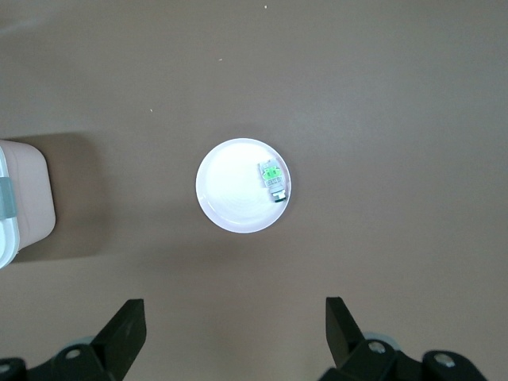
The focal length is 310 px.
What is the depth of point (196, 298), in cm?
64.1
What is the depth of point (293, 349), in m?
0.646
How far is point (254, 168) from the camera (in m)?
0.603
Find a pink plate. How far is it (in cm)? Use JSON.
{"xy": [231, 194], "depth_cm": 60.9}
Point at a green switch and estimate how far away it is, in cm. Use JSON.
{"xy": [274, 179], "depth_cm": 58.1}
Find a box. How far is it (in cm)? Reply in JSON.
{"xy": [23, 199], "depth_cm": 52.5}
